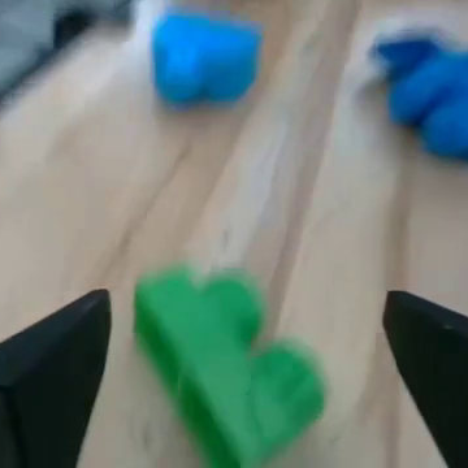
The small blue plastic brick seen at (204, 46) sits 185 mm from the gripper's fingertips.
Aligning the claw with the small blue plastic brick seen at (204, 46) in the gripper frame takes 15 mm left and 73 mm up.
